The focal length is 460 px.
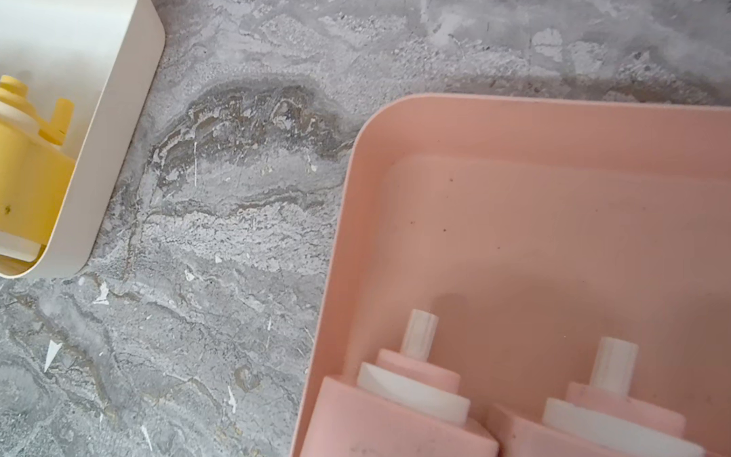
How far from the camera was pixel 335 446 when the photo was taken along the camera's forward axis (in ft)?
0.447

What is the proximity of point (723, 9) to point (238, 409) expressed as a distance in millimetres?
268

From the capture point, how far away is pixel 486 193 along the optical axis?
23.1 cm

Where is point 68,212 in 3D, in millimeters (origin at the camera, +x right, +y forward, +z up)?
(-162, 219, 9)

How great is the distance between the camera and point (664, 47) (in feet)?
0.793

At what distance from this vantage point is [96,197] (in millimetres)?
243

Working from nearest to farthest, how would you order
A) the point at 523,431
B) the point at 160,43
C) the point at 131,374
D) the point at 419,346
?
the point at 523,431
the point at 419,346
the point at 131,374
the point at 160,43

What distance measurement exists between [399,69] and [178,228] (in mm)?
144

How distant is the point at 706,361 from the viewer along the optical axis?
20.7cm

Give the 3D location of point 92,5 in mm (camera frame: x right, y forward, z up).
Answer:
(-188, 289, 145)

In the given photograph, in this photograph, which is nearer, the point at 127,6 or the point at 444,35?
the point at 444,35

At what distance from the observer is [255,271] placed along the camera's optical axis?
23.7 cm

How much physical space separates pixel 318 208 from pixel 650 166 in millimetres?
137

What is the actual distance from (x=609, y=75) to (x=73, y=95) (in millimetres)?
303

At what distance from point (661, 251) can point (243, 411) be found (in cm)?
19.1

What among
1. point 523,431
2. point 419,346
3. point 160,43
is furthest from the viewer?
point 160,43

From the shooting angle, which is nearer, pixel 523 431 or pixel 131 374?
pixel 523 431

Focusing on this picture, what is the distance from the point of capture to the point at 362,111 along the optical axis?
0.251 metres

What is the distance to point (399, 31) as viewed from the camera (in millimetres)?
260

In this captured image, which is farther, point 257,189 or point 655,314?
point 257,189

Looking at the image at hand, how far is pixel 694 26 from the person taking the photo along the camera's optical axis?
24.2cm

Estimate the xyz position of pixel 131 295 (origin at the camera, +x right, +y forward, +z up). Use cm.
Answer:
(-13.8, 24.1, -3.6)

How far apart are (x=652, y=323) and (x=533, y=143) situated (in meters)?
0.080
